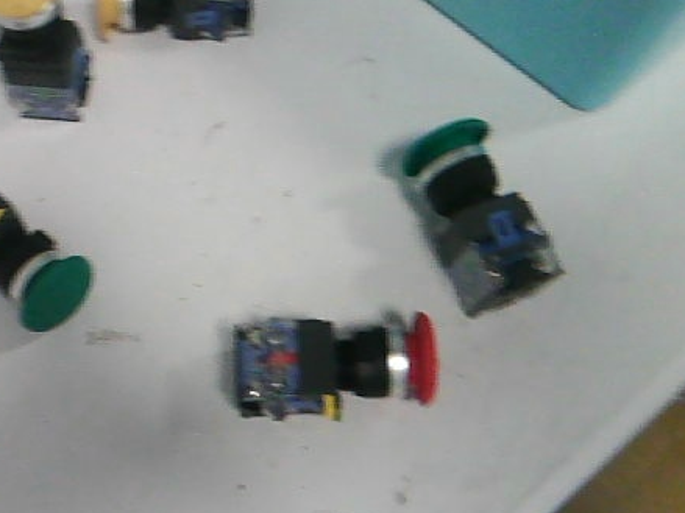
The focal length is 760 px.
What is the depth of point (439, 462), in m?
0.307
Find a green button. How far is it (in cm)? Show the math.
Pixel: (53, 293)
Endpoints: (23, 324), (86, 261)
Apparent size = sqrt((86 - 23)^2 + (324 - 261)^2) = 89 px
Actual size ≈ 3.7 cm
Depth = focal length * actual size / apparent size = 760 * 3.7 / 89 = 31.6 cm
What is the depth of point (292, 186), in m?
0.356
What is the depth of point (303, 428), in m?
0.315
